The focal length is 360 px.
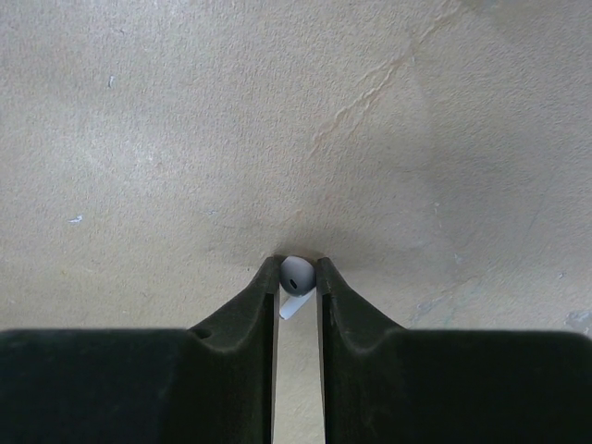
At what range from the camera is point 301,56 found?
11.3 cm

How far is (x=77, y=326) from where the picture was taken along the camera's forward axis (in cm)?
17.4

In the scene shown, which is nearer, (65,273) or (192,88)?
(192,88)

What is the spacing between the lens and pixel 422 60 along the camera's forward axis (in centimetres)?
11.3

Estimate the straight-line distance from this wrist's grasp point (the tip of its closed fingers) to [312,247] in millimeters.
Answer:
9

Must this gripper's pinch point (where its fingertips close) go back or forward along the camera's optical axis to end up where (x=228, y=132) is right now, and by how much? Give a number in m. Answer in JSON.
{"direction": "back", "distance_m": 0.024}

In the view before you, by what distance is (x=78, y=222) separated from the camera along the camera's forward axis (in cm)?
14.4

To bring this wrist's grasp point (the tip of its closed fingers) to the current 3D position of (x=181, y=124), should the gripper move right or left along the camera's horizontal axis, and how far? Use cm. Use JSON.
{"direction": "left", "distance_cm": 4.0}

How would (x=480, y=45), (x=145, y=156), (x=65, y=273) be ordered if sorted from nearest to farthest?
1. (x=480, y=45)
2. (x=145, y=156)
3. (x=65, y=273)

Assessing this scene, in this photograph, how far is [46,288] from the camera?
162mm

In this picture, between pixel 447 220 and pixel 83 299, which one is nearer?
pixel 447 220

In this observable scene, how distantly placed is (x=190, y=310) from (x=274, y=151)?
86 mm

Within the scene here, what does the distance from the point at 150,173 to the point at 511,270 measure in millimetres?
150

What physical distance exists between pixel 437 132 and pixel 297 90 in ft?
0.16

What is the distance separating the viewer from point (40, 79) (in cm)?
11.8

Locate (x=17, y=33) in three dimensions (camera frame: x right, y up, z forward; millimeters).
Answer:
(-88, 60, 111)

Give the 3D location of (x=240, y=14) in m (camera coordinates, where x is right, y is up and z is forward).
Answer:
(-0.019, 0.063, 0.107)

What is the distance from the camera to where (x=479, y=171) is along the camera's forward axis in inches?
5.13

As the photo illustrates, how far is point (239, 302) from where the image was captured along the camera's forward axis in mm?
96

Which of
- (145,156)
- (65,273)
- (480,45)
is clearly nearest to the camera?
(480,45)

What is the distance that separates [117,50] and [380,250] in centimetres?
11.6

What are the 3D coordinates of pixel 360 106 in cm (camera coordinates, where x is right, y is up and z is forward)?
(1.9, 4.0, 12.0)

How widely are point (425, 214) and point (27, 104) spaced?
0.481ft

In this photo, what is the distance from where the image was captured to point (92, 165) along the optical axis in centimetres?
13.2

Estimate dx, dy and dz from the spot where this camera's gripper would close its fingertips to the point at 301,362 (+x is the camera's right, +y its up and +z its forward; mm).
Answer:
(1, -52, 33)

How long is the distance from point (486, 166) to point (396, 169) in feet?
0.10

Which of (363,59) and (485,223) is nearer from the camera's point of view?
(363,59)
